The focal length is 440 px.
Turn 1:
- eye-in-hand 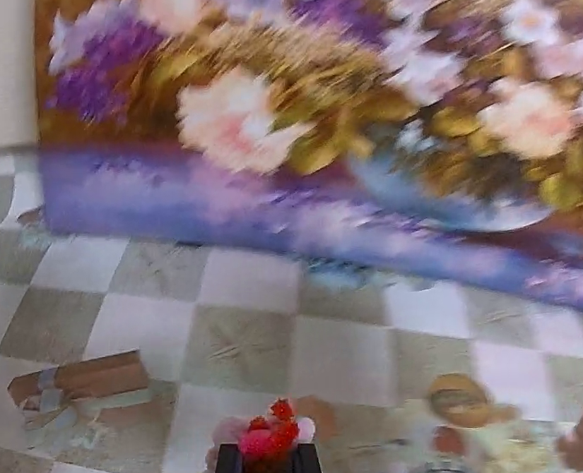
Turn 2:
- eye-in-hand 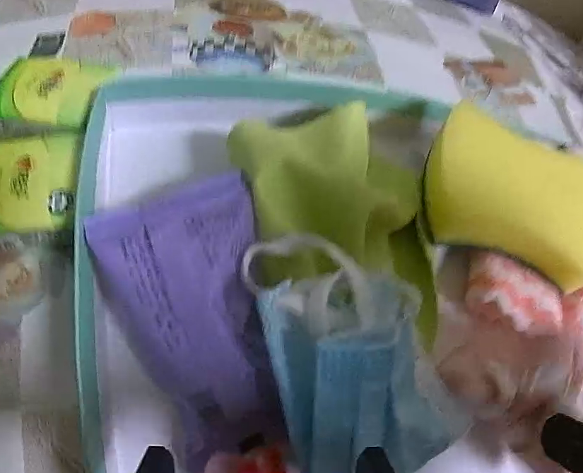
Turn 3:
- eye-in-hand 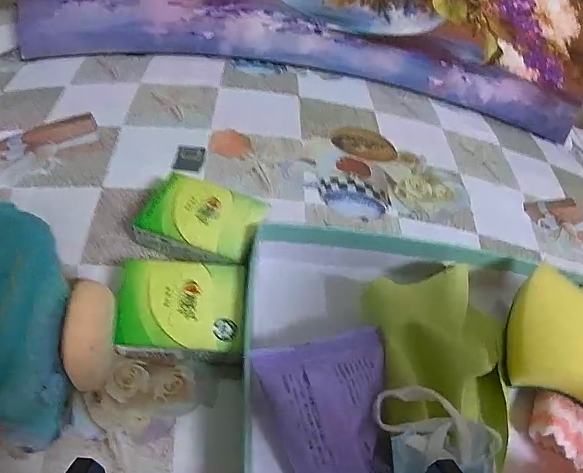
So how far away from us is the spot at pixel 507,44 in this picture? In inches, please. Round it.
15 in

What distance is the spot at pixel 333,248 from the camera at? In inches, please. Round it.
10 in

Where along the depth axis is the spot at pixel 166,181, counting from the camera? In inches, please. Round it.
10 in

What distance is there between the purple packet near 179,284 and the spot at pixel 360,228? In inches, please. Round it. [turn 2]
3 in

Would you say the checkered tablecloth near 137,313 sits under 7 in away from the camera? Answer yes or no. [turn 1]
no

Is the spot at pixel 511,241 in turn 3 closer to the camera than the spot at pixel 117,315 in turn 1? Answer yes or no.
no

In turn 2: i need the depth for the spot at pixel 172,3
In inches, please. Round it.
10 in

